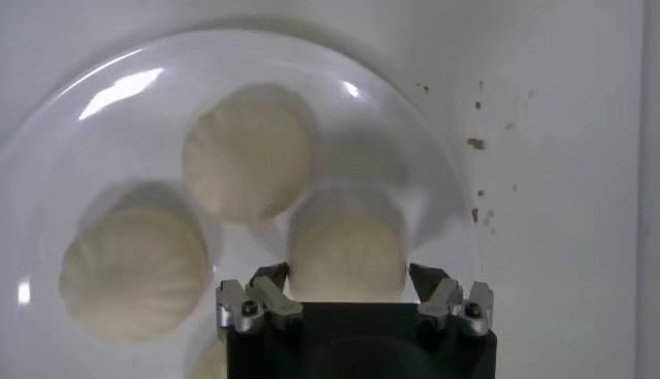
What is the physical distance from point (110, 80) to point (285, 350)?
0.605 feet

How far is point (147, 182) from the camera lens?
0.713ft

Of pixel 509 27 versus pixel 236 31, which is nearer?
pixel 236 31

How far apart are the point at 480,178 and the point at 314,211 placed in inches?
5.17

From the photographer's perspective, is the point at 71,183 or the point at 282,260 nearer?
the point at 71,183

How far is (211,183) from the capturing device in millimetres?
208

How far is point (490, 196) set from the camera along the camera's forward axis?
263mm

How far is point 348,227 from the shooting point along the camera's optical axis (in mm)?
242

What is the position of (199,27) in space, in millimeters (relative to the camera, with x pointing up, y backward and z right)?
(111, -227, -91)

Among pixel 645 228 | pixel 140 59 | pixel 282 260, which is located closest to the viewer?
pixel 140 59

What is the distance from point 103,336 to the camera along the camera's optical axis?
19.3cm

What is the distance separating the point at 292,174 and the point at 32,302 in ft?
0.58

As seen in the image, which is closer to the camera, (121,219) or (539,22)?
(121,219)

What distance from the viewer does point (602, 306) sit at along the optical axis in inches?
11.06

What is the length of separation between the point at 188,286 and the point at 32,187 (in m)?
0.11

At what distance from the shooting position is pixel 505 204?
0.27m

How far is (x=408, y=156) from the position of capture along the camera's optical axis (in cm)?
23.4

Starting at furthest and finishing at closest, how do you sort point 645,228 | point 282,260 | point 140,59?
point 645,228 > point 282,260 > point 140,59

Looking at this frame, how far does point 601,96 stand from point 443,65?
13.9cm

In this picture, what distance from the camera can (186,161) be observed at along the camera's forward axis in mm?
213

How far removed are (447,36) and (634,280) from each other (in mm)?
260

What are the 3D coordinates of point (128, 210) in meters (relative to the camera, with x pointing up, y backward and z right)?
(-0.012, -0.212, -0.130)

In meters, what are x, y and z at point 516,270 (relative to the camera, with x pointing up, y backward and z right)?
(-0.063, -0.267, 0.145)
